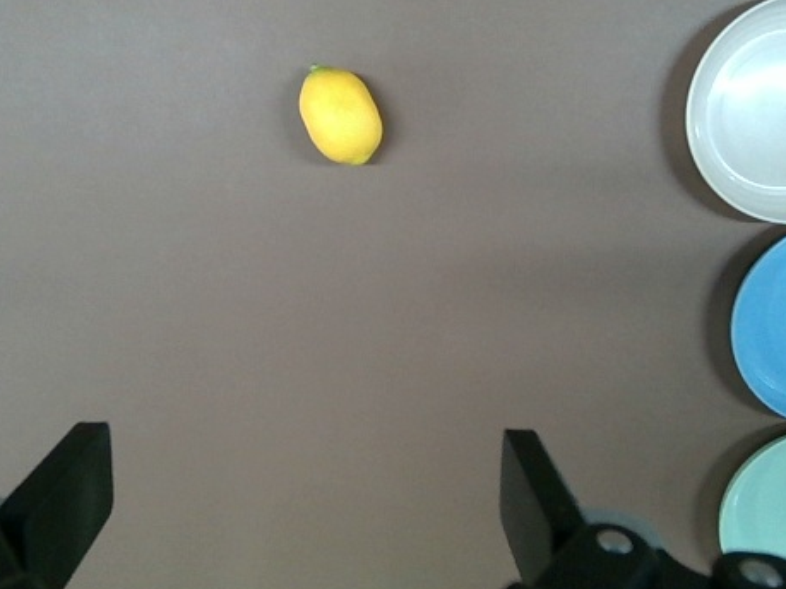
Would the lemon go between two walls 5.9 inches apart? Yes
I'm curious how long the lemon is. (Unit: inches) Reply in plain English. That's around 3.7 inches.
